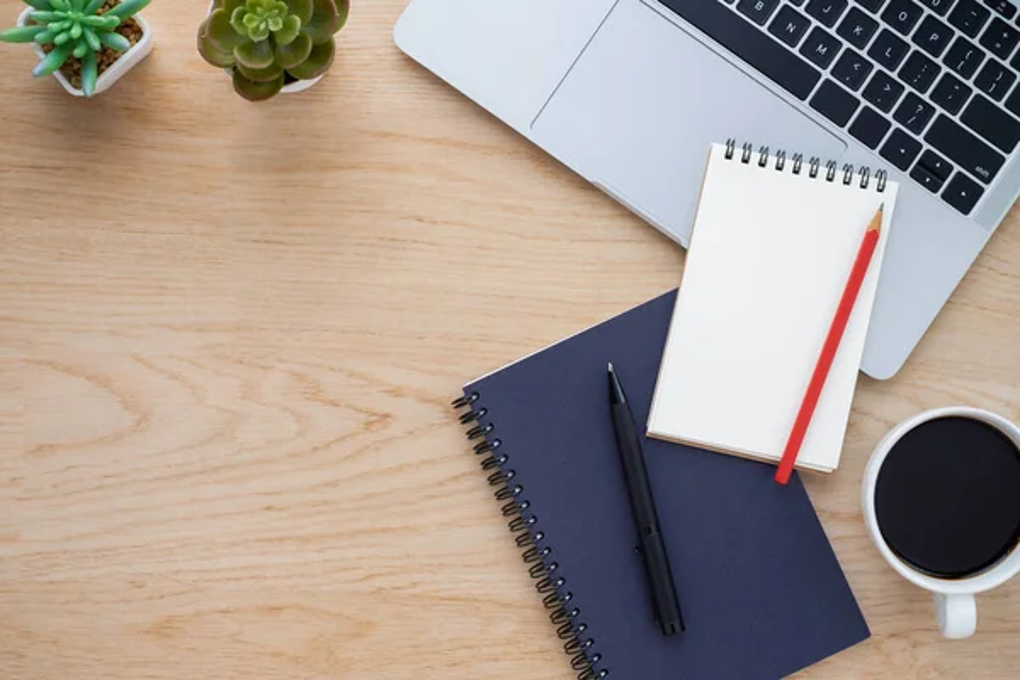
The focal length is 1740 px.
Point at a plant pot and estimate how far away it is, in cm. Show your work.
Location: (289, 87)
Opposite edges: (223, 72), (317, 84)
Size in the image = sqrt((317 - 223)**2 + (84 - 72)**2) = 95 px
True size ~ 4.9 cm
Depth = focal length * true size / size in the image = 1740 * 4.9 / 95 = 89.7 cm
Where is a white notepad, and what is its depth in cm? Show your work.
Location: (767, 305)
Opposite edges: (733, 451), (804, 162)
Size in the image = sqrt((804 - 733)**2 + (451 - 162)**2) = 298 px
True size ~ 15.7 cm
Depth = focal length * true size / size in the image = 1740 * 15.7 / 298 = 91.7 cm
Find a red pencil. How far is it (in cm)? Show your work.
Location: (830, 347)
Opposite edges: (782, 483), (881, 208)
Size in the image = sqrt((881 - 782)**2 + (483 - 208)**2) = 292 px
True size ~ 15.2 cm
Depth = focal length * true size / size in the image = 1740 * 15.2 / 292 = 90.6 cm
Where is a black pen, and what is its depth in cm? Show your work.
Location: (643, 507)
Opposite edges: (609, 364), (674, 633)
Size in the image = sqrt((674 - 609)**2 + (633 - 364)**2) = 277 px
True size ~ 14.5 cm
Depth = focal length * true size / size in the image = 1740 * 14.5 / 277 = 91.1 cm
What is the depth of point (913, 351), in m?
0.925
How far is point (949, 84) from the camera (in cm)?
90.3
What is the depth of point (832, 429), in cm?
91.0
